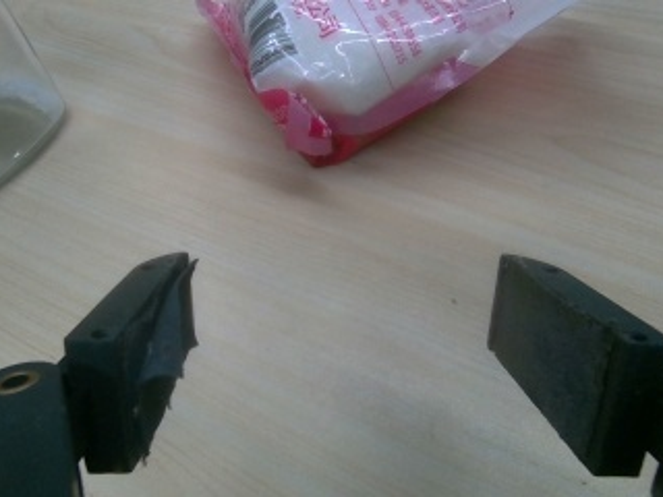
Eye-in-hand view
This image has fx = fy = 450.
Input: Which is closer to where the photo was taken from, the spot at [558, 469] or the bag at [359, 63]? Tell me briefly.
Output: Should be the spot at [558, 469].
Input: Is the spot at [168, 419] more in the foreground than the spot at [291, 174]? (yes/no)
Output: yes
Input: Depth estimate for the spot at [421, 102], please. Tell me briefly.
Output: That's 17 centimetres.
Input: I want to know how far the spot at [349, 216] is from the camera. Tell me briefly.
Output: Close to 18 centimetres.
